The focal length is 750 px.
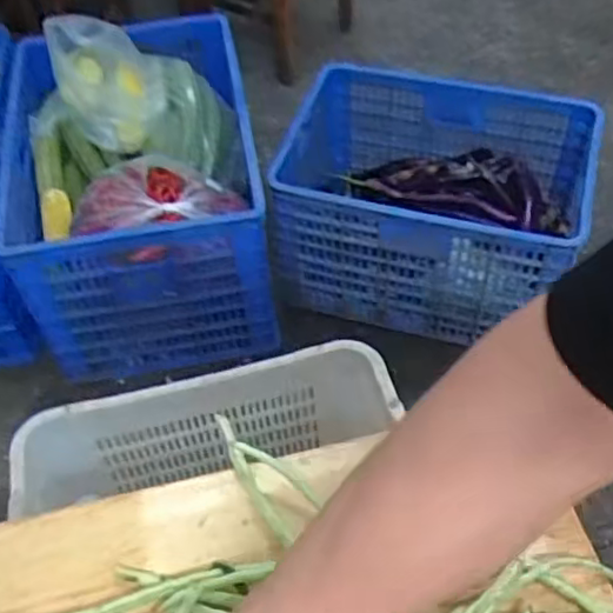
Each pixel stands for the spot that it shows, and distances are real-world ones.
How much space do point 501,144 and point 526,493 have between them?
1452 mm

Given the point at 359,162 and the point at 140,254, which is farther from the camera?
the point at 359,162

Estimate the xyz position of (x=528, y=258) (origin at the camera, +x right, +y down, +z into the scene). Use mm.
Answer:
(403, -87, 1361)

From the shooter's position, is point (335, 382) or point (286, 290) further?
point (286, 290)

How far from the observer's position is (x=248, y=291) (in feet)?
4.822

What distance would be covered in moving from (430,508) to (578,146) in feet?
4.923

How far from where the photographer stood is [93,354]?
4.987 ft

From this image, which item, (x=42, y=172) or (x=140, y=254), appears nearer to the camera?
(x=140, y=254)

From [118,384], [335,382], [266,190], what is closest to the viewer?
[335,382]

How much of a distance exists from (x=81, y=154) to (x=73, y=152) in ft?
0.055

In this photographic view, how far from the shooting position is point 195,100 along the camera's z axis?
5.289 ft

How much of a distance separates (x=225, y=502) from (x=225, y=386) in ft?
2.110

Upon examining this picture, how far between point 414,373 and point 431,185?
1.639 ft

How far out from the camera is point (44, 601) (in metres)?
0.558

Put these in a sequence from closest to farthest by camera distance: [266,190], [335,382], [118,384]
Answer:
[335,382] → [266,190] → [118,384]

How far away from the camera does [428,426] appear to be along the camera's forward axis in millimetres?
308

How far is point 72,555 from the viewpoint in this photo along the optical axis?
57.9 centimetres

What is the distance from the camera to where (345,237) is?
1488 mm

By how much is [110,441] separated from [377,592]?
3.347 feet

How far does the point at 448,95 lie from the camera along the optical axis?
158.2 centimetres

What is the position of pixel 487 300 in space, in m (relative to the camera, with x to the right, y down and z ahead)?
(0.364, -0.012, 1.509)

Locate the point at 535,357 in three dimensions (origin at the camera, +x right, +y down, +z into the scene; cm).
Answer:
(8.7, 1.9, 28.6)

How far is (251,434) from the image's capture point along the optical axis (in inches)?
53.96
